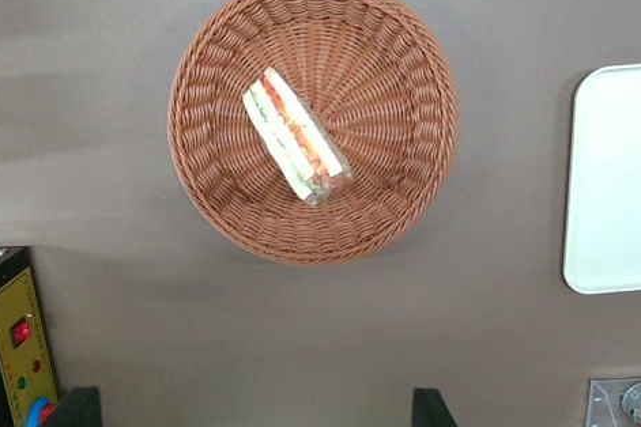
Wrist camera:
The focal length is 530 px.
**Question:** The basket at column 313, row 117 — how far ahead of the fingertips along the approach axis? (Unit: mm)
**Answer:** 379

**Question:** left or right of the jaws: the basket at column 313, row 117
**Answer:** right

**Question:** Along the gripper frame's vertical axis, how far is the basket at column 313, row 117 from where the gripper points? (Unit: mm) Count down as positive.
**Answer:** -99

